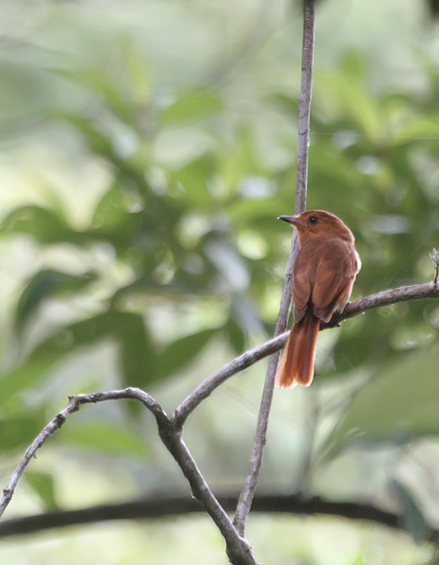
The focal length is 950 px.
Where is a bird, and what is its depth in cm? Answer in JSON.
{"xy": [316, 287], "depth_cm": 82.3}
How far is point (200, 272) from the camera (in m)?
1.038
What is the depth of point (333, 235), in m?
0.915
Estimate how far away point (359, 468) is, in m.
0.989
